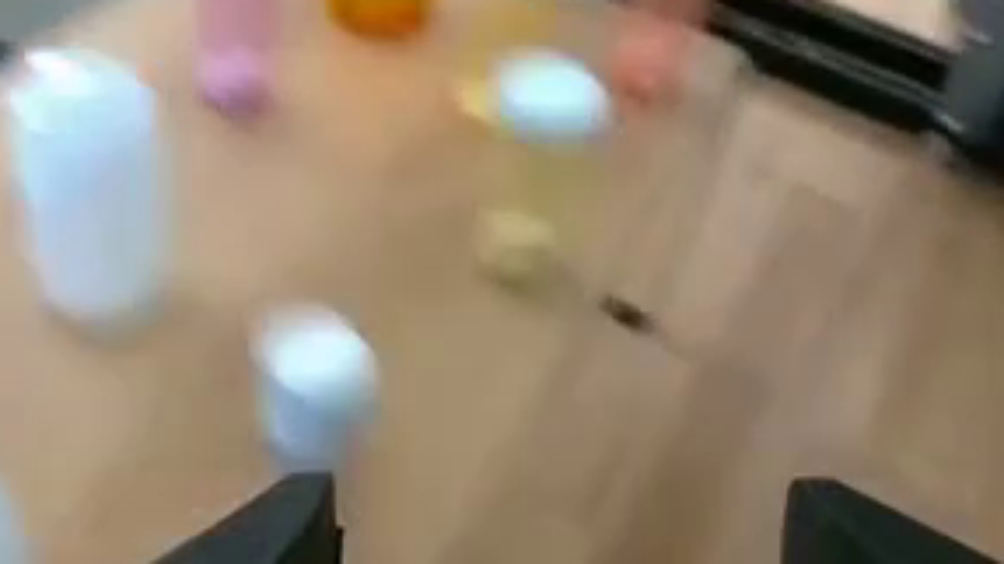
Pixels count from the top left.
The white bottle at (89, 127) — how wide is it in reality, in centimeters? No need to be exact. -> It measures about 3 centimeters.
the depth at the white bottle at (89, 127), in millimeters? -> Around 260 millimeters.
